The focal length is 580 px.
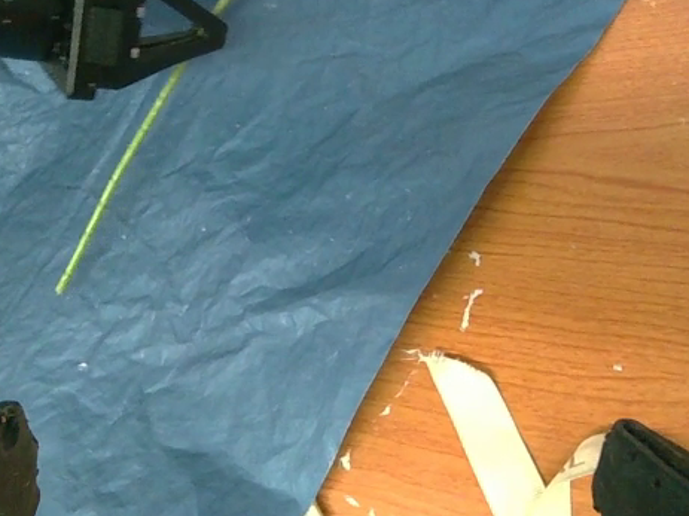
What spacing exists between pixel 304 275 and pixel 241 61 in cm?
16.3

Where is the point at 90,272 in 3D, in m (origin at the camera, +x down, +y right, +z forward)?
(0.010, -0.169, 0.377)

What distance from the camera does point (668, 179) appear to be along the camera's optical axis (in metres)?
0.250

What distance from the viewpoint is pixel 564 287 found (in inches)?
10.06

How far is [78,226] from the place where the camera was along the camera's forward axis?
1.297ft

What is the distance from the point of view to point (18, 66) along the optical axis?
42.0 centimetres

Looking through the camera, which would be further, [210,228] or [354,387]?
[210,228]

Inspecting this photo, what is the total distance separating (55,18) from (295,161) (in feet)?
0.453

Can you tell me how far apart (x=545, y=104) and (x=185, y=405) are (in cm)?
24.0

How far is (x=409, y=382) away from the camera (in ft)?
0.891

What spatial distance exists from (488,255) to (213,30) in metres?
0.200

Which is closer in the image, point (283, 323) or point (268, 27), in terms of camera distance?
point (283, 323)

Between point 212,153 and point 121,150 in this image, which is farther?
point 121,150

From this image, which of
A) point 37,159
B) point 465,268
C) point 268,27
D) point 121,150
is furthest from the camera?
point 37,159

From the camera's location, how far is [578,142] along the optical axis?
0.886 ft

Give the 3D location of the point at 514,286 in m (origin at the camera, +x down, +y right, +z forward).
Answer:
(0.012, 0.075, 0.265)

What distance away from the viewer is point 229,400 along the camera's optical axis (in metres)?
0.301

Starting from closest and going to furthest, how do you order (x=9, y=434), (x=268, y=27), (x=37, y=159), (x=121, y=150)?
(x=9, y=434), (x=268, y=27), (x=121, y=150), (x=37, y=159)

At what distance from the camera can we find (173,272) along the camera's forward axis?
344 millimetres

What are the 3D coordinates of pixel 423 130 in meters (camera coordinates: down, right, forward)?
(-0.064, 0.039, 0.293)

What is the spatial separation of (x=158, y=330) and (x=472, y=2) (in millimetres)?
255

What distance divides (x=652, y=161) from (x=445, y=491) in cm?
16.7

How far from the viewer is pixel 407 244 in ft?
0.882
